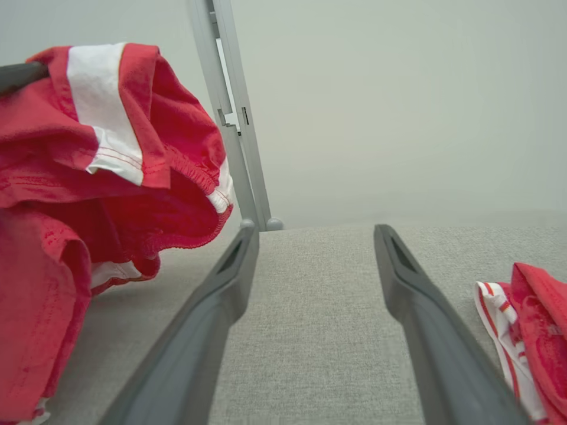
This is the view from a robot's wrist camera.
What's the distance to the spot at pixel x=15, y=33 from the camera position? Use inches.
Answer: 23.7 in
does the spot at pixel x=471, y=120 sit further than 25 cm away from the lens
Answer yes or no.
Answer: yes
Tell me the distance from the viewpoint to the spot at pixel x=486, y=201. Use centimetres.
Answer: 65.6 cm
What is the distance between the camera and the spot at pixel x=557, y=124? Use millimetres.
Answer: 563 mm
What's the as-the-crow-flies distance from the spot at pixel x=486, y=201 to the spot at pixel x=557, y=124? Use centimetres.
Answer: 21.1 cm
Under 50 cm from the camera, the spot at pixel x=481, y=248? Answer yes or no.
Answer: yes
